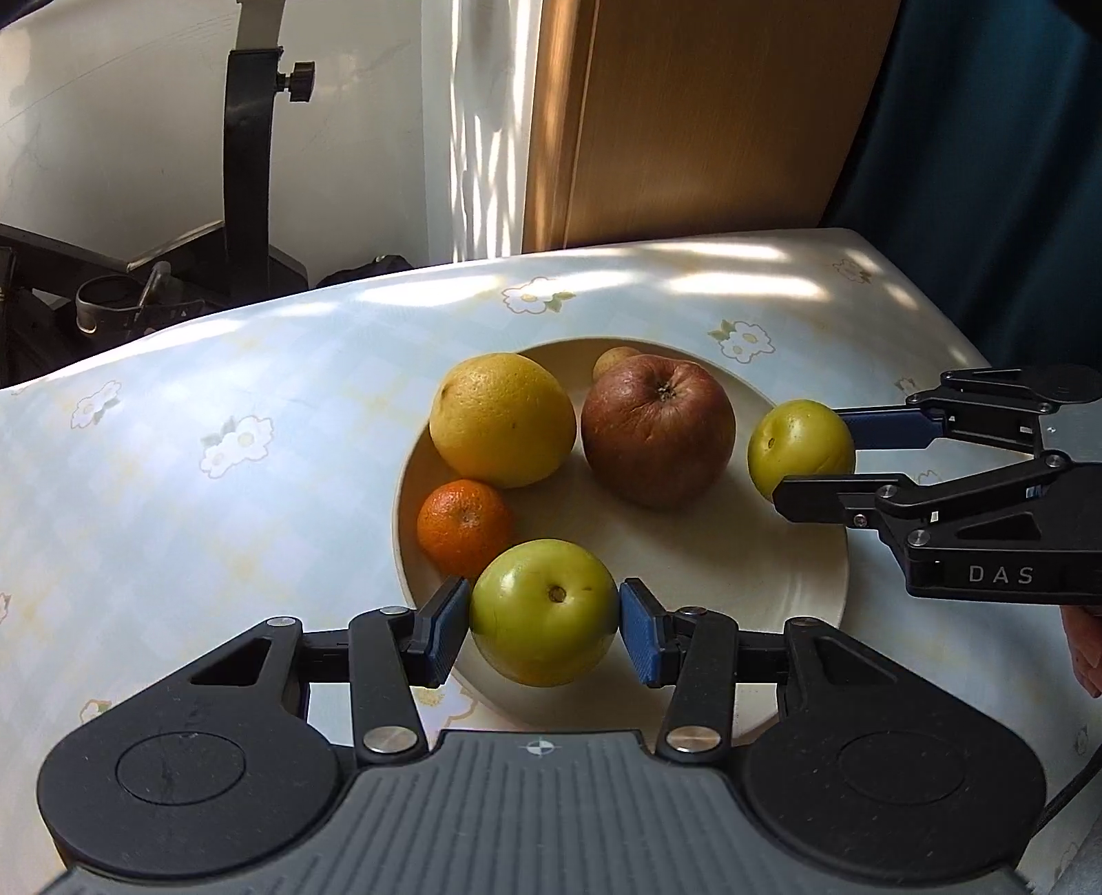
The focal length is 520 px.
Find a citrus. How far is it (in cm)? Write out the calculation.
Position in the image: (503, 420)
Edges: (433, 399), (575, 440)
Span in the image = √((575 − 433)² + (440 − 399)²) = 148 px
True span ≈ 6.0 cm
Distance = focal length × true span / span in the image = 520 × 6.0 / 148 = 21.1 cm
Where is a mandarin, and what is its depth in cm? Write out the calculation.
Position in the image: (465, 527)
Edges: (428, 560), (498, 491)
Span in the image = √((498 − 428)² + (560 − 491)²) = 98 px
True span ≈ 3.8 cm
Distance = focal length × true span / span in the image = 520 × 3.8 / 98 = 20.2 cm
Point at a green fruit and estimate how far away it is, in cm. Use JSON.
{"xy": [543, 612], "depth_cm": 13.4}
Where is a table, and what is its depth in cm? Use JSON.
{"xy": [207, 412], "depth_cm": 24.6}
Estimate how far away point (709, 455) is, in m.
0.199
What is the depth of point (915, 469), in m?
0.264
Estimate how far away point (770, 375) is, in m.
0.295
